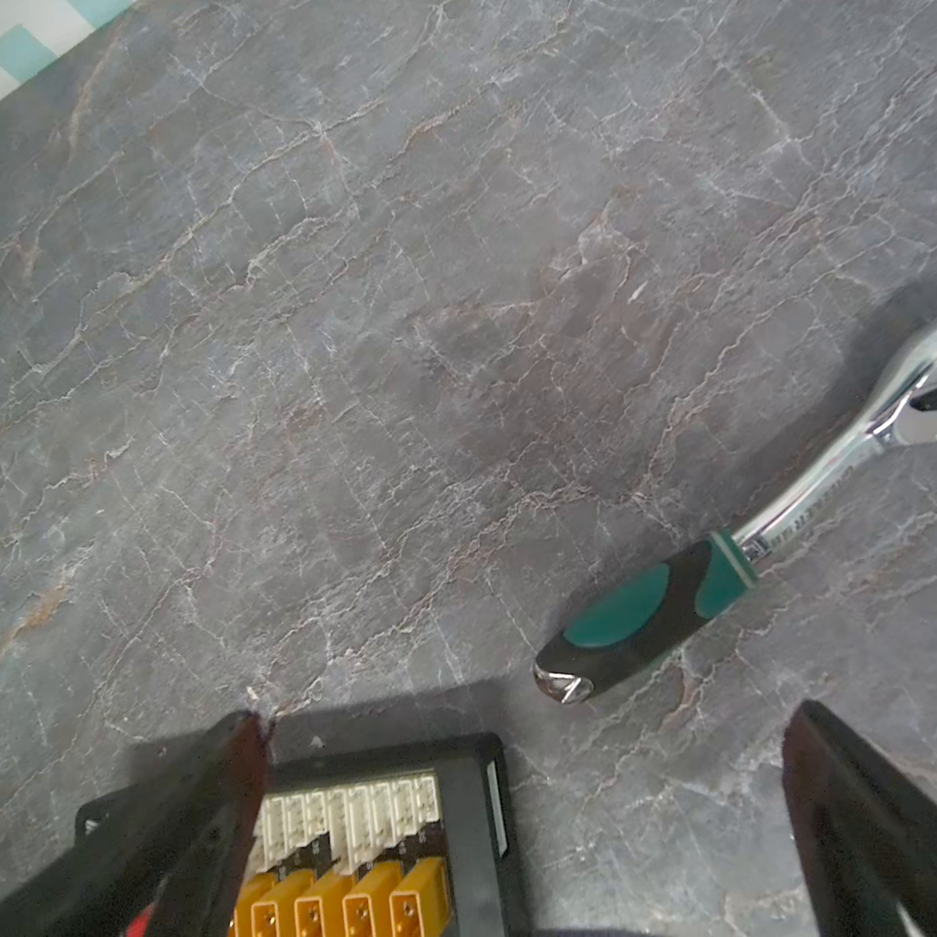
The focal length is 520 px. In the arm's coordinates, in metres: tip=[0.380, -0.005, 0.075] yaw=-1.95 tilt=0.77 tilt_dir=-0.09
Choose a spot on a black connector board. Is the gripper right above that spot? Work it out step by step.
Black connector board: at (379, 837)
Going straight down, the gripper lands at: (571, 704)
Error right in the image ≈ -0.054 m
Error up in the image ≈ -0.034 m
Image right, in the arm's axes = (cos(yaw), sin(yaw)) = (cos(-1.95), sin(-1.95)) = (-0.370, -0.929)
Image up, in the arm's axes = (-sin(yaw), cos(yaw)) = (0.929, -0.370)
Move = error right × image right + error up × image up = -0.054 × (-0.370, -0.929) + (-0.034) × (0.929, -0.370) = (-0.012, 0.063) m
Goal = tip + move = (0.380, -0.005) + (-0.012, 0.063) = (0.368, 0.058) m
Length of the move = √((-0.012)² + 0.063²) = 0.064 m
Lined up (within 0.02 m)? 0.064 ≥ 0.02, so no
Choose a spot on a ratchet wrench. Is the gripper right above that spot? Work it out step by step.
Ratchet wrench: at (792, 518)
Going straight down, the gripper lands at: (571, 704)
Error right in the image ≈ 0.059 m
Error up in the image ≈ 0.045 m
Image right, in the arm's axes = (cos(yaw), sin(yaw)) = (cos(-1.95), sin(-1.95)) = (-0.370, -0.929)
Image up, in the arm's axes = (-sin(yaw), cos(yaw)) = (0.929, -0.370)
Move = error right × image right + error up × image up = 0.059 × (-0.370, -0.929) + 0.045 × (0.929, -0.370) = (0.020, -0.071) m
Goal = tip + move = (0.380, -0.005) + (0.020, -0.071) = (0.400, -0.076) m
Length of the move = √(0.020² + (-0.071)²) = 0.074 m
Lined up (within 0.02 m)? 0.074 ≥ 0.02, so no
